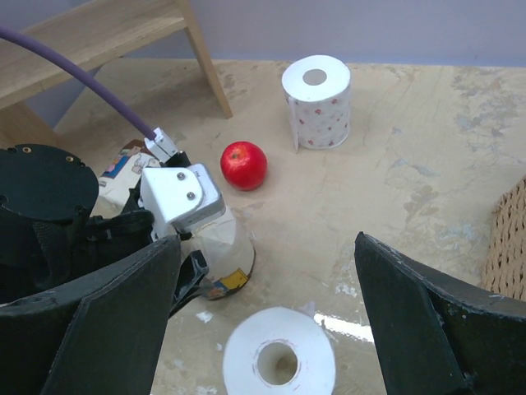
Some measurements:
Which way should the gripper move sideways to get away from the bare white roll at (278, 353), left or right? left
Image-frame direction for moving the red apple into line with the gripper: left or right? right
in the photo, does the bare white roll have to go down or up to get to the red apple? up
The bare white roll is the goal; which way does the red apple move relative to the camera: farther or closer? closer
